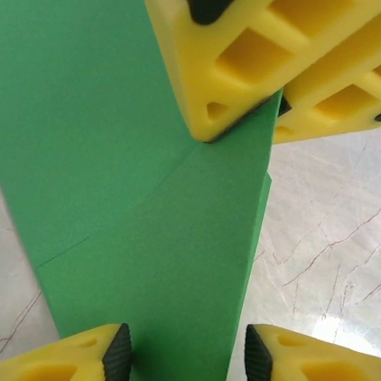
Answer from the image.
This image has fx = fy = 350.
The TCP reaches the paper at <128, 202> after a tool-frame translation of 0.7 in left, 1.1 in up and 1.2 in forward.
